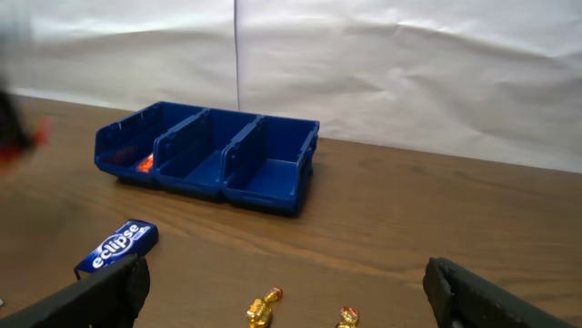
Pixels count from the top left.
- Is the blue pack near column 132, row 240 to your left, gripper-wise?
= Yes.
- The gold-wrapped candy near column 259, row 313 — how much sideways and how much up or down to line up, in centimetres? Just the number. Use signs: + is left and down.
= (+2.9, +16.5)
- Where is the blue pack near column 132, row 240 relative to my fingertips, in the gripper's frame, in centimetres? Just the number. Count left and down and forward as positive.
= (+16.7, +13.9, +15.9)
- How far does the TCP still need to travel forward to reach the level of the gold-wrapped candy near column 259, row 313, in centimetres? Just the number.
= 9.6
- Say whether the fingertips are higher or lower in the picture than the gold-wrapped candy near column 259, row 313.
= Higher.
